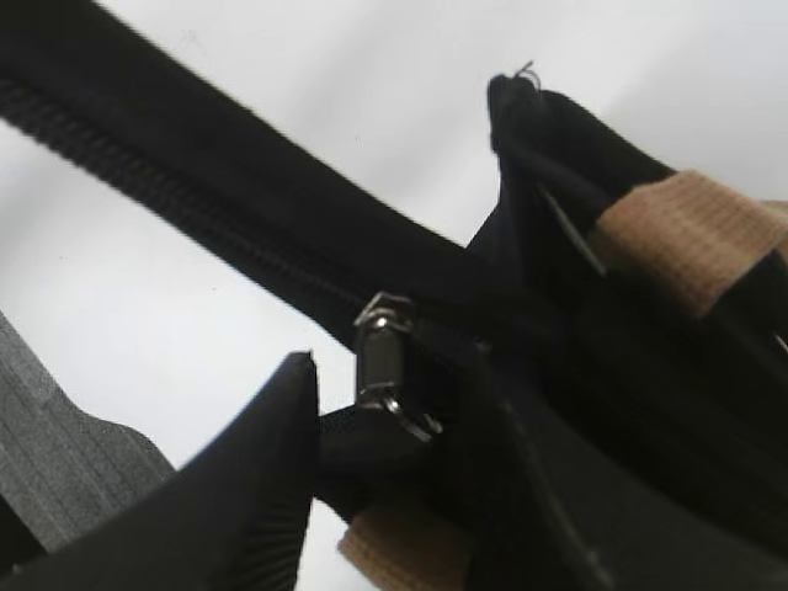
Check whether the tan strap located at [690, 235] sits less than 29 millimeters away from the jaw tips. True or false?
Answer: False.
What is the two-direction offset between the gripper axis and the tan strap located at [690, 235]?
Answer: 63 millimeters right / 28 millimeters up.
